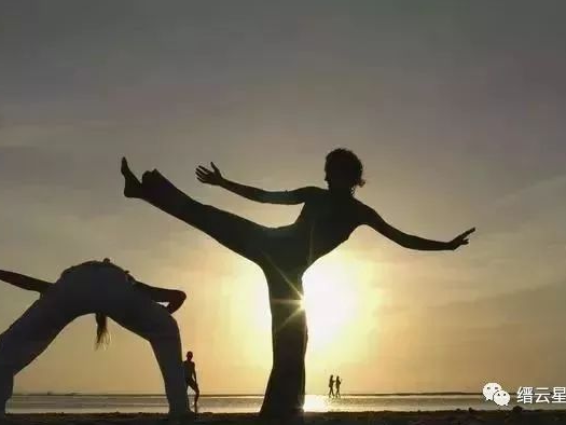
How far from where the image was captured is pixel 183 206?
8.11 meters

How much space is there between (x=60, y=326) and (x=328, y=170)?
10.8 feet

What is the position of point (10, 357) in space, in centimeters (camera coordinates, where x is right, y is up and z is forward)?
(-289, -154, 825)

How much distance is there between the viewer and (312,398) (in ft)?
236

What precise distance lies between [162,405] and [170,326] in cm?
4451

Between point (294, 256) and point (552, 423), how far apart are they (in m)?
3.06

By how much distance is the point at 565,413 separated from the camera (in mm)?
9631

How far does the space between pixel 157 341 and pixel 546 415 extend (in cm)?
453

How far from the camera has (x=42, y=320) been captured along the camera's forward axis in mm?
8195

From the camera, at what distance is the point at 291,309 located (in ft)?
26.7

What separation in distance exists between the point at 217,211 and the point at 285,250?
2.70ft

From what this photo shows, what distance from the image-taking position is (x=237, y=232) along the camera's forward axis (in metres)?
8.08

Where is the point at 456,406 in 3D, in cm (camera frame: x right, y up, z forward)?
(1050, -1171, 4714)

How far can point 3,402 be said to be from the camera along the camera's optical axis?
8.35m

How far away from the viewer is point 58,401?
5789 cm

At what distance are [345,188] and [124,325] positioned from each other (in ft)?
9.11

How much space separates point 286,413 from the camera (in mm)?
8088

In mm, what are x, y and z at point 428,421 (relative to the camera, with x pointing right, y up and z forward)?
(1513, -2169, 8100)
